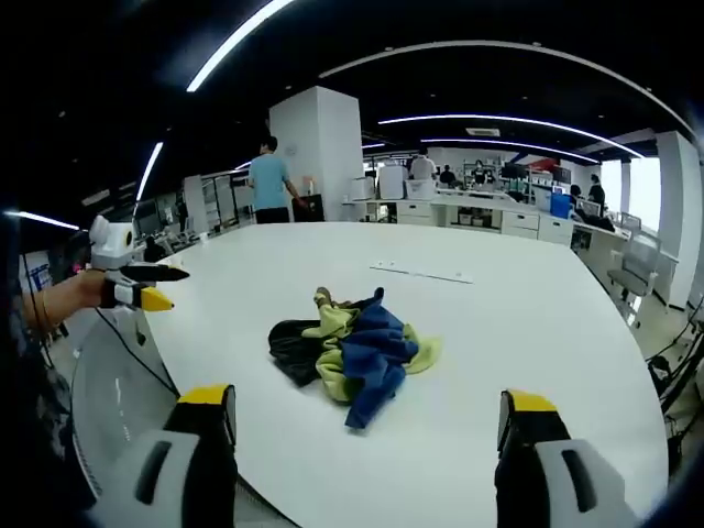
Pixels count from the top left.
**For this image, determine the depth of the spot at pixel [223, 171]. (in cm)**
507.3

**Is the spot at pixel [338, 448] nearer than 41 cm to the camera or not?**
Yes.

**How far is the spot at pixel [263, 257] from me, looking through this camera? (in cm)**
85.6

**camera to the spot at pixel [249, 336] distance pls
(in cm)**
39.9

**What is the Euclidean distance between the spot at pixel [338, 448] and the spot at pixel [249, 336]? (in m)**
0.284

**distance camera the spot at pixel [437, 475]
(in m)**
0.160

